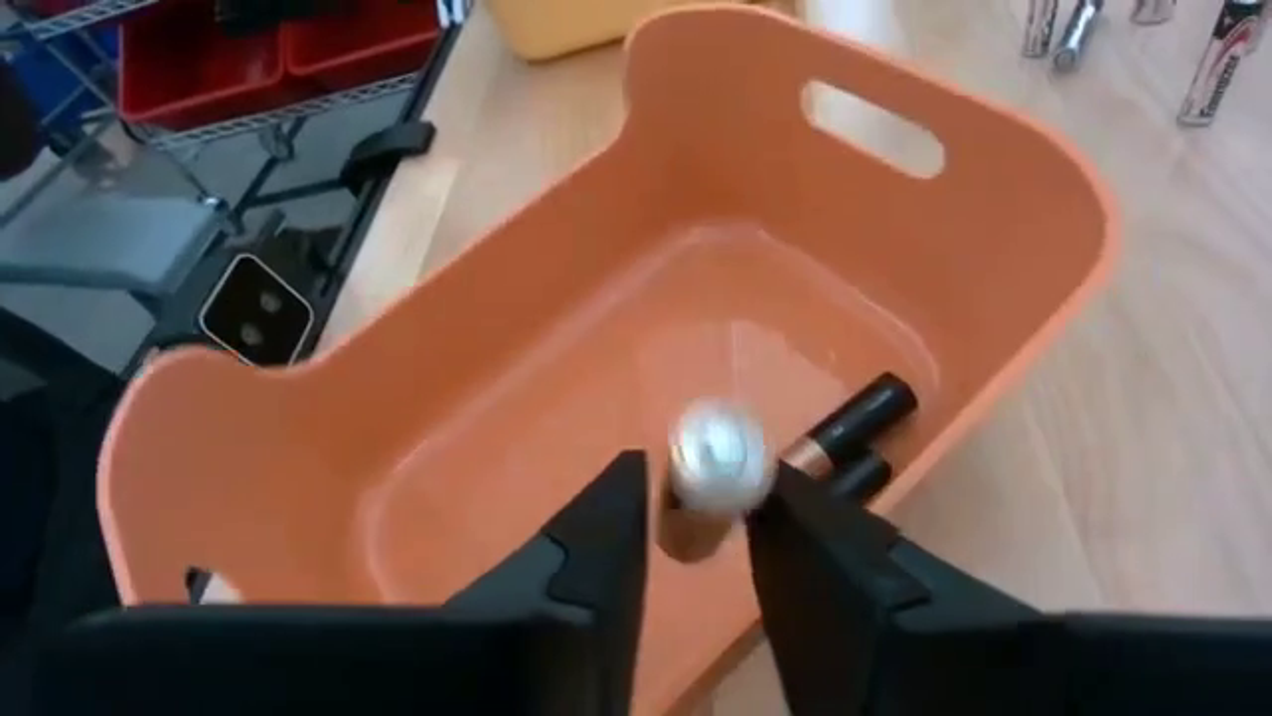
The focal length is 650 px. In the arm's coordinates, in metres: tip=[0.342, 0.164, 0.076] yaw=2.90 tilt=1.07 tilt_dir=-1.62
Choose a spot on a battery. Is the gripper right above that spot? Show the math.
Battery: pixel (716, 456)
Going straight down, the gripper lands at: (784, 616)
Offset right in the picture ~ 0.007 m (as if seen from straight overhead; perspective puts the point's pixel left of the landing spot)
Offset up in the picture ~ -0.012 m (as if seen from straight overhead; perspective puts the point's pixel above the landing spot)
Picture right, in the arm's axes = (cos(yaw), sin(yaw)) = (cos(2.90), sin(2.90)) = (-0.971, 0.239)
Picture up, in the arm's axes = (-sin(yaw), cos(yaw)) = (-0.239, -0.971)
Move = offset right * picture right + offset up * picture up = 0.007 * (-0.971, 0.239) + (-0.012) * (-0.239, -0.971) = (-0.004, 0.013) m
Target = tip + move = (0.342, 0.164) + (-0.004, 0.013) = (0.338, 0.177) m
Length of the move = sqrt((-0.004)**2 + 0.013**2) = 0.014 m
Lined up (within 0.02 m)? 0.014 < 0.02, so yes
